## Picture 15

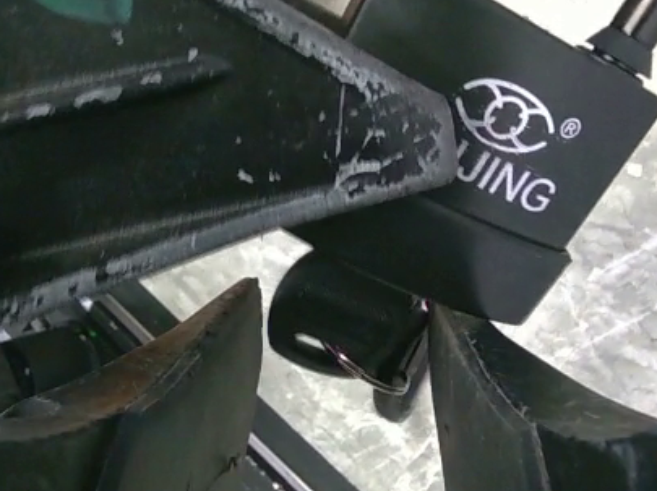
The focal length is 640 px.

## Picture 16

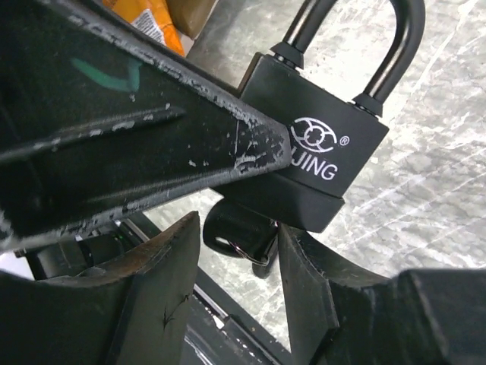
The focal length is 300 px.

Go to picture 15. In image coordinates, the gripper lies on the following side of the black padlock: left.
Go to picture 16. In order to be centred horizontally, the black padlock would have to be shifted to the left.
